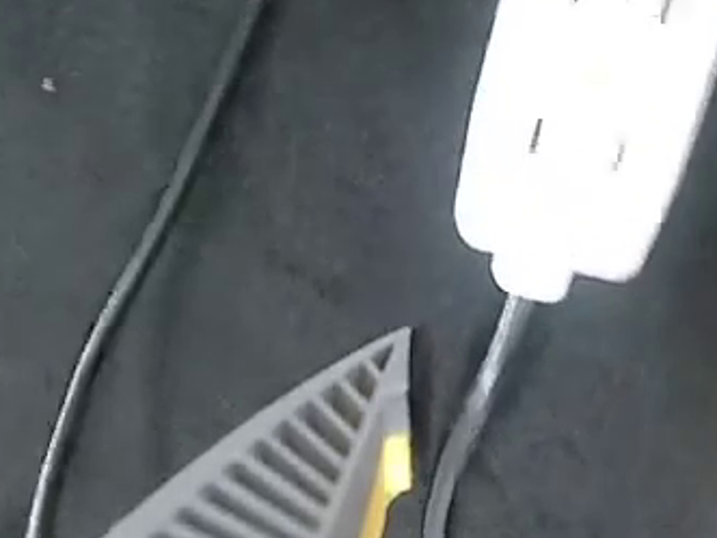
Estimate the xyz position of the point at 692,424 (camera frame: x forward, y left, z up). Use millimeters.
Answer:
(171, -59, -28)

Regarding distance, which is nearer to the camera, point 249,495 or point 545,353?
point 249,495

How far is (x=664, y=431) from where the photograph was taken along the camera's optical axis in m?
0.17

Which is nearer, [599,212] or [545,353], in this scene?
[599,212]

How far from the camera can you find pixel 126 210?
0.18m

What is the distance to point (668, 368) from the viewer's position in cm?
16.9

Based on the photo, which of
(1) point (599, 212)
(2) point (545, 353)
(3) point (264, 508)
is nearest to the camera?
(3) point (264, 508)

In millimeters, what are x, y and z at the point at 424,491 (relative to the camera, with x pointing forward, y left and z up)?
(188, -13, -42)

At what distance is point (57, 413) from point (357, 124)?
84 mm

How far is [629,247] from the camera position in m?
0.14

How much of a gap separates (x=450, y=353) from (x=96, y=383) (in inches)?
2.70

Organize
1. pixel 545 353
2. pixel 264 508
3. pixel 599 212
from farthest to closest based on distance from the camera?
pixel 545 353, pixel 599 212, pixel 264 508

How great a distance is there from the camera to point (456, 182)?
0.544 feet

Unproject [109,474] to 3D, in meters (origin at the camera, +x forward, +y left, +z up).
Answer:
(0.202, 0.048, -0.040)

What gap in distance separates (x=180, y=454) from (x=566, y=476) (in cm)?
7.4

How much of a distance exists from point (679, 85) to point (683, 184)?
0.03 meters

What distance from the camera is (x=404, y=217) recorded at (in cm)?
17.0

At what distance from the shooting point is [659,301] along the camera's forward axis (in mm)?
165

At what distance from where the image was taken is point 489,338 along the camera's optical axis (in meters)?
0.17

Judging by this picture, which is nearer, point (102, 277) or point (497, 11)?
point (497, 11)

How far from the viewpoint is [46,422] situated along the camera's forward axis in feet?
0.66

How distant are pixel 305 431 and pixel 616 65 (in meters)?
0.07

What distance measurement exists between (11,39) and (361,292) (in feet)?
0.24
